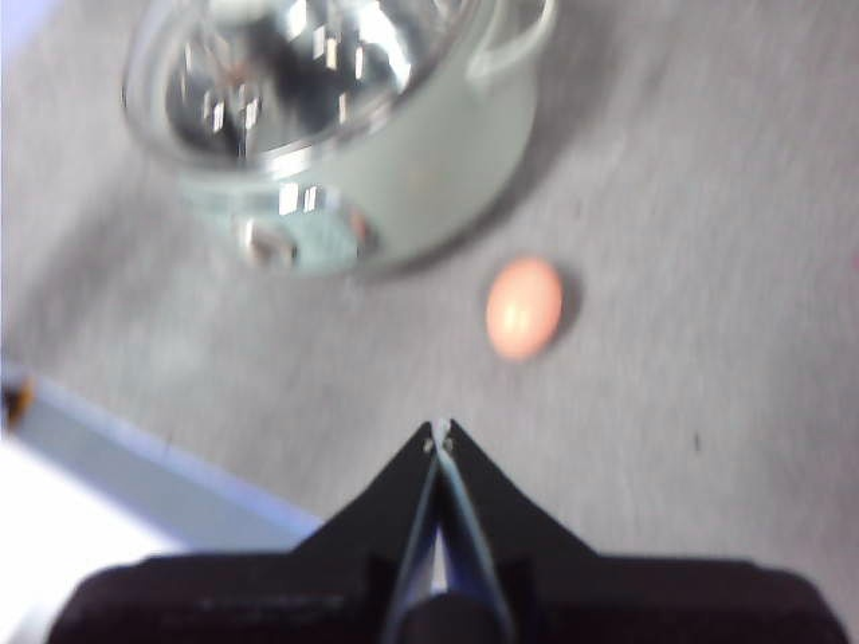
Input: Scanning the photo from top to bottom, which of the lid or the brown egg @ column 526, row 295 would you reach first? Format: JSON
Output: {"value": "the lid"}
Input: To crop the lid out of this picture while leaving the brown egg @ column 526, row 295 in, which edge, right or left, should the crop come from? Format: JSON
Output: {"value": "left"}
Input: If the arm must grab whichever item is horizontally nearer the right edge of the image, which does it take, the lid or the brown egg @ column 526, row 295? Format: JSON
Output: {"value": "the brown egg"}
